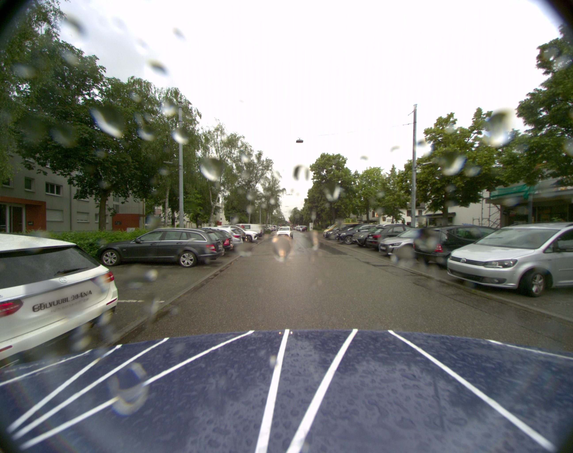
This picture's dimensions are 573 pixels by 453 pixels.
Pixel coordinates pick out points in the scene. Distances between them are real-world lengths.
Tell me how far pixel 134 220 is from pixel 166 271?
30459 mm

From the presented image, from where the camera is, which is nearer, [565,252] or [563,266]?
[563,266]

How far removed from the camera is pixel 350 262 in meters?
9.55

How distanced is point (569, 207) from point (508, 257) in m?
18.5

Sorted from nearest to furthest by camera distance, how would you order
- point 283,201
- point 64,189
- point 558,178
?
point 558,178 < point 64,189 < point 283,201

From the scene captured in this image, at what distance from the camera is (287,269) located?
7.78m

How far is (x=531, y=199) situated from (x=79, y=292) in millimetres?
23264

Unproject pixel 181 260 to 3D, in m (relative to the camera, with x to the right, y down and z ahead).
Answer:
(-3.92, 1.17, 7.41)

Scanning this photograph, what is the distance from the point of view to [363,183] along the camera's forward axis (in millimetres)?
34735

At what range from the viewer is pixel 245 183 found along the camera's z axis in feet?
118

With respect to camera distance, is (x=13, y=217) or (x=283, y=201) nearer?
(x=13, y=217)

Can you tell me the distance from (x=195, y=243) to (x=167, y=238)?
1.02 metres

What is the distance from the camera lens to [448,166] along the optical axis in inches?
657

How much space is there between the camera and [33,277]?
87.5 inches

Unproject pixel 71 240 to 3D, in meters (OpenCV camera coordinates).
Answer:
(-7.93, 0.42, 7.38)

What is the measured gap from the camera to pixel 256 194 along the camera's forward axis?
35.6 metres

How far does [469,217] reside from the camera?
26.3 metres

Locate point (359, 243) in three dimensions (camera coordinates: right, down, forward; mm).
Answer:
(5099, 1057, 14324)

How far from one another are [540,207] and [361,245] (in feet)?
52.9

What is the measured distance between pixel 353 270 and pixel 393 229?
20.4 ft

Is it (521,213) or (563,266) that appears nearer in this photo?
(563,266)

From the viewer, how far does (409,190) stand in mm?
19302

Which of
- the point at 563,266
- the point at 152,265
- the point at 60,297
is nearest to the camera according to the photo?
the point at 60,297
